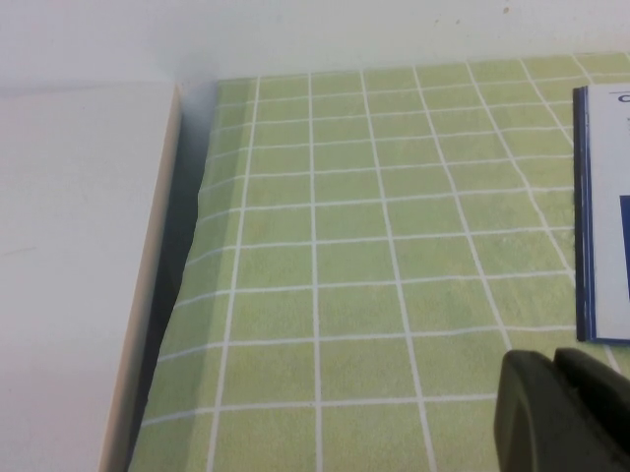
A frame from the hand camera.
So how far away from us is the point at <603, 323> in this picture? Approximately 12.8 in.
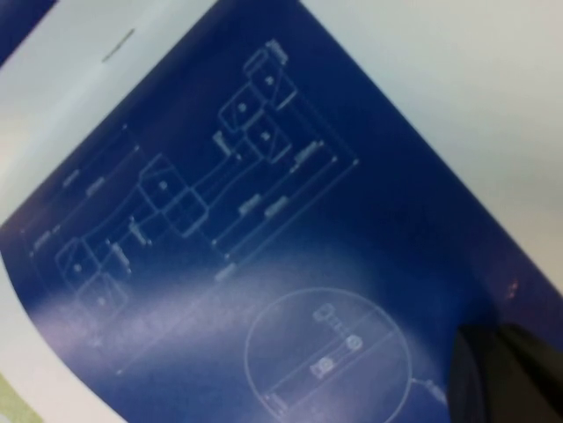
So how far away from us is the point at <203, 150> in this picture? Approximately 5.3 in.
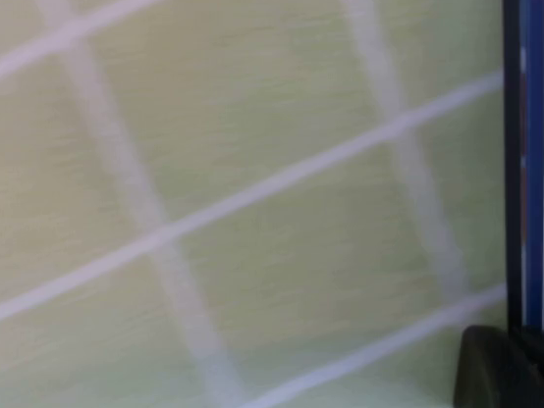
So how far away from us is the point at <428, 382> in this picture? Approximately 5.5 in.
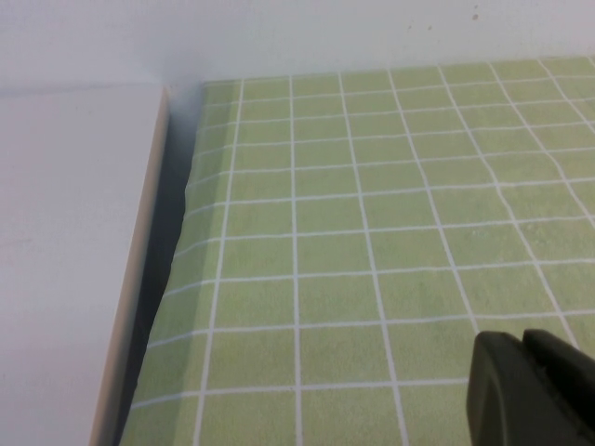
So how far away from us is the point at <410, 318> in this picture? Approximately 12.9 in.
